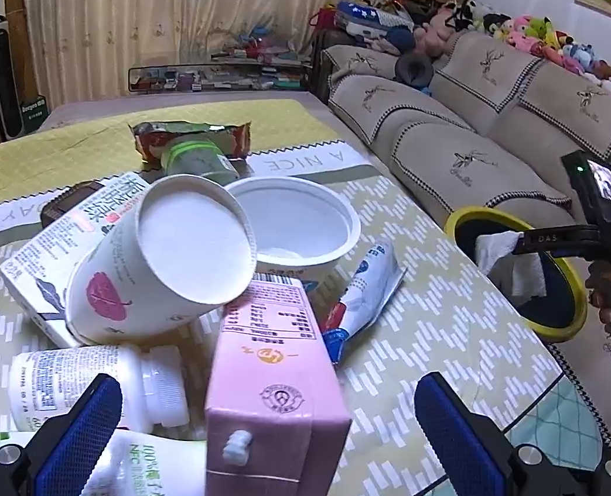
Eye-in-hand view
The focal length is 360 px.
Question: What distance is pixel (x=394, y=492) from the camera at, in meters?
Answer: roughly 0.152 meters

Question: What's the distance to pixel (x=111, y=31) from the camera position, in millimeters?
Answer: roughly 2038 millimeters

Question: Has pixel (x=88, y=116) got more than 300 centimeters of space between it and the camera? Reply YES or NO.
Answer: NO

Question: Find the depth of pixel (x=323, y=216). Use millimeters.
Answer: roughly 256 millimeters

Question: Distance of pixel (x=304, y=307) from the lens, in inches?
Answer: roughly 5.8 inches

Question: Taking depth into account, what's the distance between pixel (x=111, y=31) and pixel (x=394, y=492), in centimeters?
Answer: roughly 296.2 centimeters

